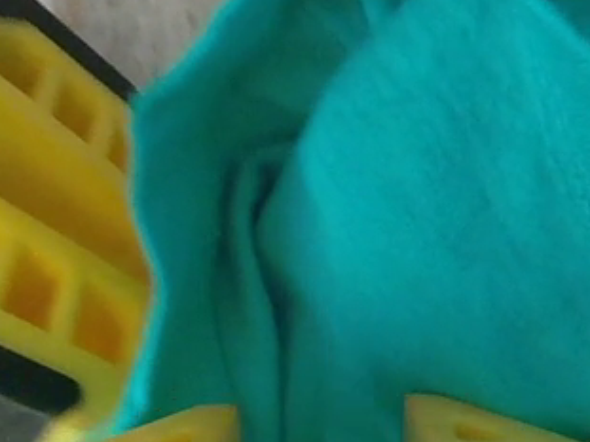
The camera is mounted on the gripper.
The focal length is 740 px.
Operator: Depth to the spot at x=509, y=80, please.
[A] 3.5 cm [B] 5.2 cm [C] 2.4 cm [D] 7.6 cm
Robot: D
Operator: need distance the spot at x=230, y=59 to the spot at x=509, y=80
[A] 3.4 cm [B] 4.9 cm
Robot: A
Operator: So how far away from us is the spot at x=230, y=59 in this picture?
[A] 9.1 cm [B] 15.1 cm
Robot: A
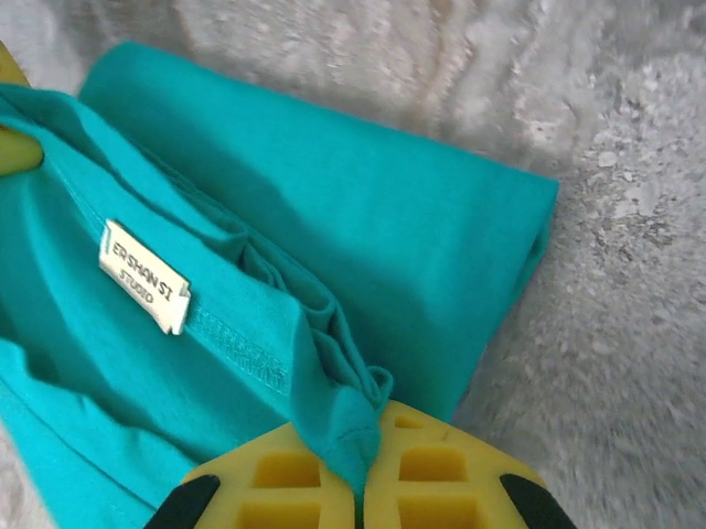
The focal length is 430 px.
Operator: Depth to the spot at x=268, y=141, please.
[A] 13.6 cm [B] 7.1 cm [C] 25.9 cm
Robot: A
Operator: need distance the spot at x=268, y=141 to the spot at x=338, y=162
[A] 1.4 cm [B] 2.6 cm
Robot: B
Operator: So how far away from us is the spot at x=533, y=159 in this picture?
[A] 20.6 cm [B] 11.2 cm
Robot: B
